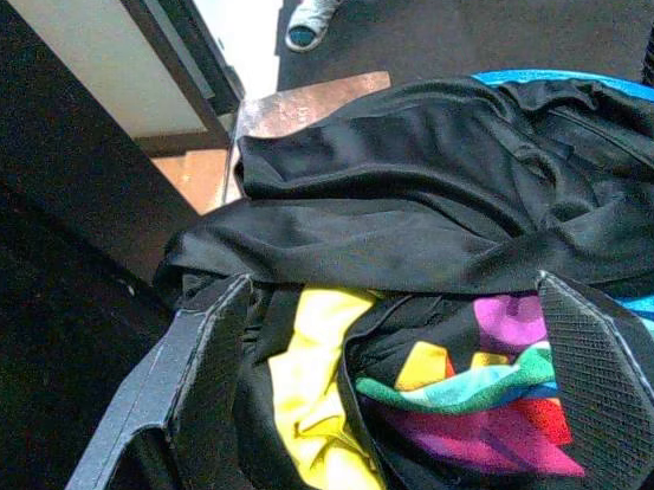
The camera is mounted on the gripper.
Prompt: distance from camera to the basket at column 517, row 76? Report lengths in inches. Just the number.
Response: 12.7

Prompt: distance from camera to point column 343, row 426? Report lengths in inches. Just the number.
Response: 8.1

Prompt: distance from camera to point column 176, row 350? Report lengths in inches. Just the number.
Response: 3.2

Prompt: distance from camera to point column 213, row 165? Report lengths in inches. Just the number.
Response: 42.8

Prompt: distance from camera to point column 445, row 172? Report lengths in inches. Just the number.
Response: 8.6

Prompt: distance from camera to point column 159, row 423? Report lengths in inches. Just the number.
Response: 2.7

